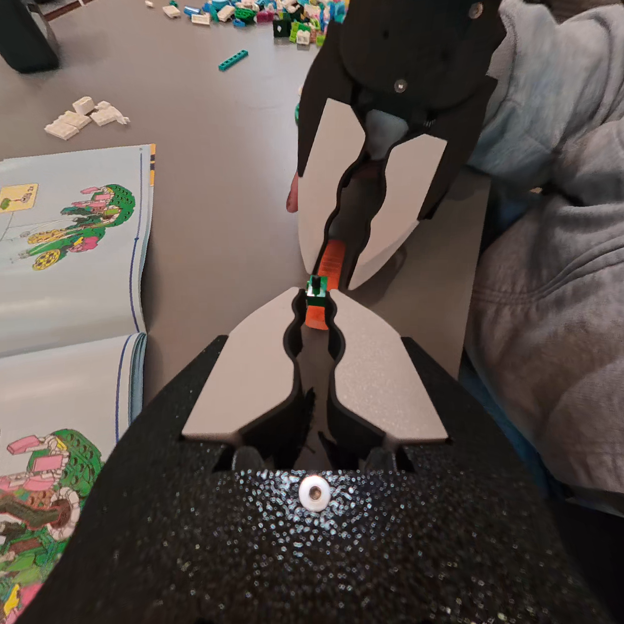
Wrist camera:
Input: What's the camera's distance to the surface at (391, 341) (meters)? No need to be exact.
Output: 0.09 meters
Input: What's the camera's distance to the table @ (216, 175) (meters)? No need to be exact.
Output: 0.23 meters
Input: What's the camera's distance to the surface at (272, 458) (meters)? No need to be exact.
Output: 0.14 meters
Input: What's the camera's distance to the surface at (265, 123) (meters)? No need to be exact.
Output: 0.26 meters
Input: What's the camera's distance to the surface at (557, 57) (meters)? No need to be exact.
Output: 0.18 meters
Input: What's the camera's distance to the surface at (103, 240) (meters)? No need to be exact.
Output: 0.19 meters
